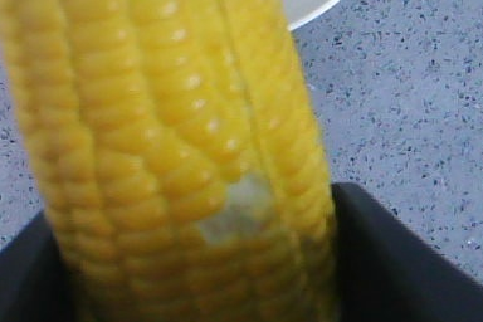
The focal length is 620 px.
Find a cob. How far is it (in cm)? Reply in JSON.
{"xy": [162, 108], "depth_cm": 8.3}
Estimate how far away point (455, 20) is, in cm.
29.3
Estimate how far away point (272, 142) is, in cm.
9.0
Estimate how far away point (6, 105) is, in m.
0.288
